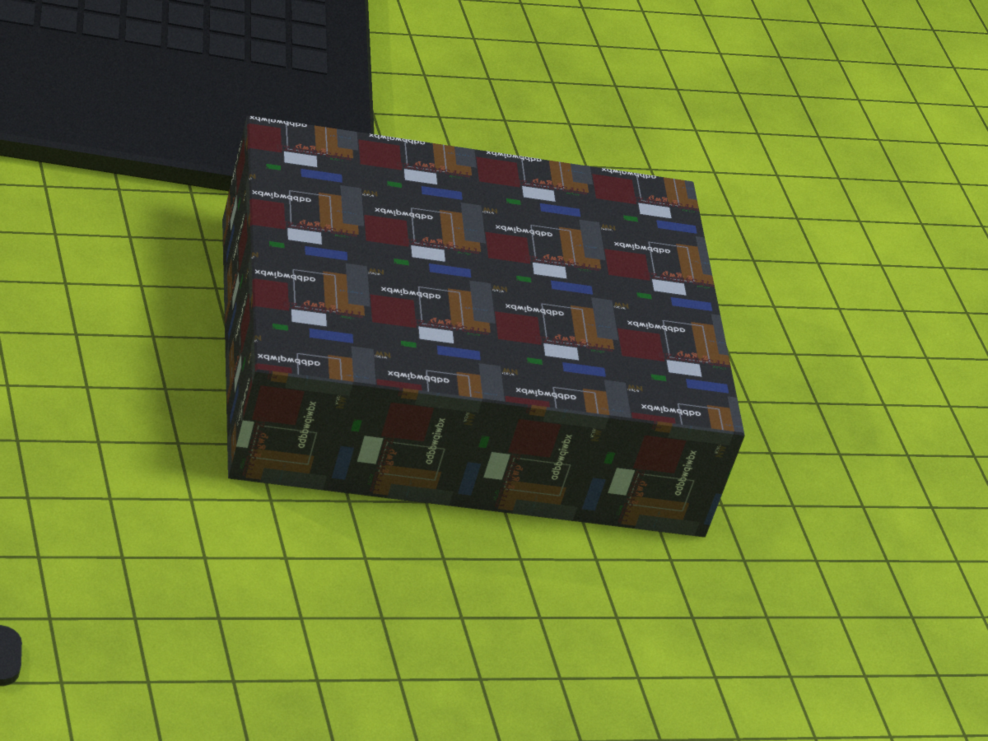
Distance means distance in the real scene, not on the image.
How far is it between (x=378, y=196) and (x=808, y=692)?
10.62 inches

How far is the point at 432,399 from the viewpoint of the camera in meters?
1.234

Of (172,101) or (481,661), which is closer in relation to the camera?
(481,661)

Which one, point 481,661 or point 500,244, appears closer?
point 481,661

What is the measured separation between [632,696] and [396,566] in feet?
0.343

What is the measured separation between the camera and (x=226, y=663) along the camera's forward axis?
117.8 centimetres

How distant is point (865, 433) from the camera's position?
137.1 cm

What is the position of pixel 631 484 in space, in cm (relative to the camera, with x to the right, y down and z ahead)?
(5.4, 4.5, 127.1)

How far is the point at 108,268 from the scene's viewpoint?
52.47 inches

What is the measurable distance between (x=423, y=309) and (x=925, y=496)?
0.236 metres

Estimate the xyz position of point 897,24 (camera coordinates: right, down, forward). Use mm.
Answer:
(204, -175, 1628)

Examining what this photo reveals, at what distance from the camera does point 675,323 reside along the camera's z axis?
1301 millimetres

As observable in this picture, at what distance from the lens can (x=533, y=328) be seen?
50.26 inches

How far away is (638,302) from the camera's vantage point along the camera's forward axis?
1306mm

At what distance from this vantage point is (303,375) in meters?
1.222

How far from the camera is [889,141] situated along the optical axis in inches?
60.85

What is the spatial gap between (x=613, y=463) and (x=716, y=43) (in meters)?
0.373

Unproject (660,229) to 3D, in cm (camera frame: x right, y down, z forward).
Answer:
(7.0, -5.9, 134.8)

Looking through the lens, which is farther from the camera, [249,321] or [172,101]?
[172,101]

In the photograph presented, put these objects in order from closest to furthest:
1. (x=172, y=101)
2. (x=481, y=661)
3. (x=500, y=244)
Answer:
(x=481, y=661) < (x=500, y=244) < (x=172, y=101)

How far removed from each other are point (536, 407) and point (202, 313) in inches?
6.49

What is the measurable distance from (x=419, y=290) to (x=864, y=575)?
8.43 inches

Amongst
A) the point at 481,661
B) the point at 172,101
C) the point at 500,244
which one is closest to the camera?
the point at 481,661
